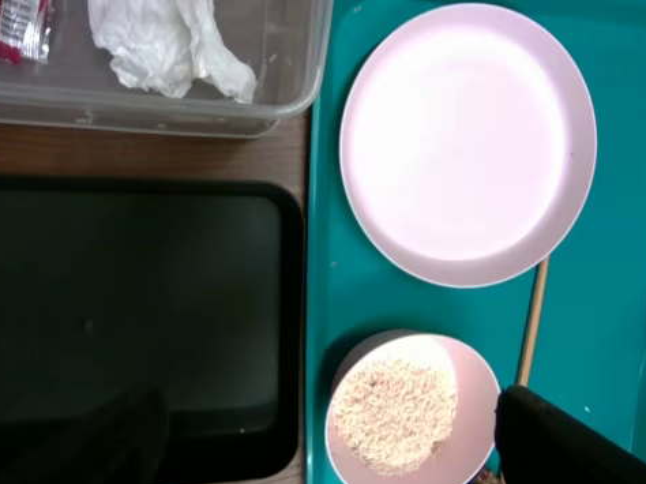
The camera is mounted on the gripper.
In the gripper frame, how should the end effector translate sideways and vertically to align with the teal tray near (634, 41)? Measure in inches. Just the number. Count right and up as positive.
(+9.0, +2.6)

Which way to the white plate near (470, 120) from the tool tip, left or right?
right

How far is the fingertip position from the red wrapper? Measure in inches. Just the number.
10.8

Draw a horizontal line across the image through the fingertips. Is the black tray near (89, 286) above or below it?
above

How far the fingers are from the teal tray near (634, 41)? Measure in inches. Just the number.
15.0

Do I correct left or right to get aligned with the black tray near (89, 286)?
left

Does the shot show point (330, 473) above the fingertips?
no

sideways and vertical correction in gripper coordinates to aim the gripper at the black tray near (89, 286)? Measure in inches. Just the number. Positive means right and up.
(-6.1, -2.9)

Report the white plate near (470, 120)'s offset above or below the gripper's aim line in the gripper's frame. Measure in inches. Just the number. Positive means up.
+0.6

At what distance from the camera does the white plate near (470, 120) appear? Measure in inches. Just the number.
12.3

